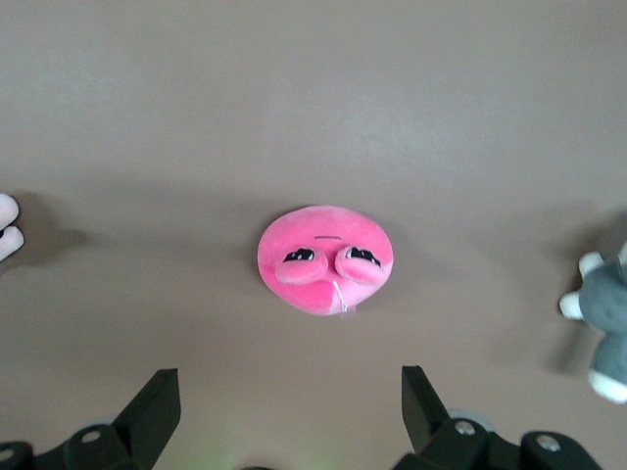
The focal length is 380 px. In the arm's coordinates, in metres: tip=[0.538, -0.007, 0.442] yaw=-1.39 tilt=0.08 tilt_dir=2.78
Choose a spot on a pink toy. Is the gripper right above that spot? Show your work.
Pink toy: at (325, 257)
Where the gripper would land: (315, 237)
Offset right in the image: about 0.013 m
Offset up in the image: about -0.016 m
Image right, in the arm's axes = (cos(yaw), sin(yaw)) = (cos(-1.39), sin(-1.39)) = (0.180, -0.984)
Image up, in the arm's axes = (-sin(yaw), cos(yaw)) = (0.984, 0.180)
Move = offset right * image right + offset up * image up = 0.013 * (0.180, -0.984) + (-0.016) * (0.984, 0.180) = (-0.013, -0.016) m
Goal = tip + move = (0.538, -0.007) + (-0.013, -0.016) = (0.525, -0.023) m
Length of the move = sqrt((-0.013)^2 + (-0.016)^2) = 0.021 m
Lined up (within 0.02 m)? 0.021 >= 0.02, so no
